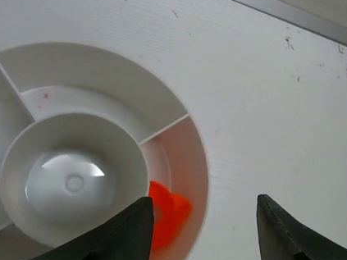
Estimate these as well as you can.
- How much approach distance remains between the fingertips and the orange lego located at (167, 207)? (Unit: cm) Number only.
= 2.9
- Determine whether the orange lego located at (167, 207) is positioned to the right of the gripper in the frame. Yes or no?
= no
